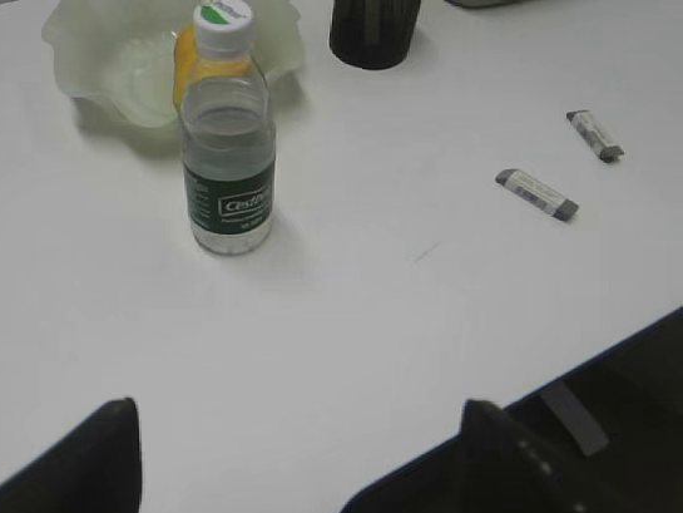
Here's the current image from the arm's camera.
Q: Distance between end-effector fingertips and the bottle? I need it in inches. Number only.
A: 10.5
